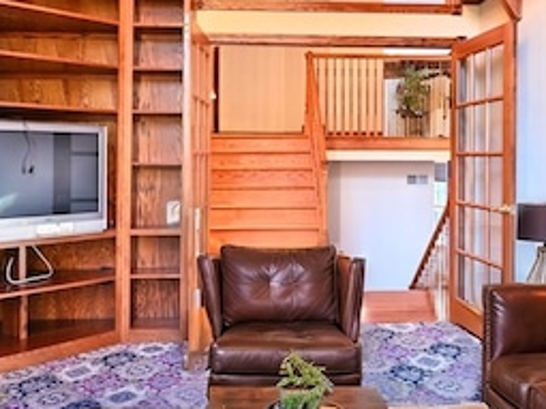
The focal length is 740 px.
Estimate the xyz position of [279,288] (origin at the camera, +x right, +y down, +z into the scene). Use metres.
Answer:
(0.04, 0.51, 4.48)

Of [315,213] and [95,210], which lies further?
[315,213]

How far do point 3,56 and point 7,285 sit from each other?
157cm

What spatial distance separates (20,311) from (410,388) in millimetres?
2807

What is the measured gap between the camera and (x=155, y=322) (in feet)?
19.5

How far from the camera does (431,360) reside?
5136 millimetres

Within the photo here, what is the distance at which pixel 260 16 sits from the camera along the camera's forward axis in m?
6.47

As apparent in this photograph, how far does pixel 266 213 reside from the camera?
8.08 m

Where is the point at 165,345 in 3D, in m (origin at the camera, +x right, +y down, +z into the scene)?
(-0.79, 1.05, 5.56)

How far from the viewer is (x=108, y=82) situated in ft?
19.3

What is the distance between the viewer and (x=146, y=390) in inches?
176

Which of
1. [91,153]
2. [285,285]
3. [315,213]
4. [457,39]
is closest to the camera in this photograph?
[285,285]

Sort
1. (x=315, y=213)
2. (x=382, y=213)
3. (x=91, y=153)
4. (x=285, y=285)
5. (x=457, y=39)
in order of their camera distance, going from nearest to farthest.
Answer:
1. (x=285, y=285)
2. (x=91, y=153)
3. (x=457, y=39)
4. (x=315, y=213)
5. (x=382, y=213)

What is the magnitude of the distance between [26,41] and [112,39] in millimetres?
645

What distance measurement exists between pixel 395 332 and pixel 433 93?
5.09 meters

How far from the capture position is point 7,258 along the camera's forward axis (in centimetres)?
557

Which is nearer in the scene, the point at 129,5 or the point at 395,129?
the point at 129,5

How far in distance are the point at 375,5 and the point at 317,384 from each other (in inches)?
177

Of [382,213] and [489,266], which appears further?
[382,213]

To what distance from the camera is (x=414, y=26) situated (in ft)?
21.5

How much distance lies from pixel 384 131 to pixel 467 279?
4.10 m

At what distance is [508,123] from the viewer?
204 inches

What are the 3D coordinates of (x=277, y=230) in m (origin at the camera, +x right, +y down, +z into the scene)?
(0.05, 0.27, 7.85)
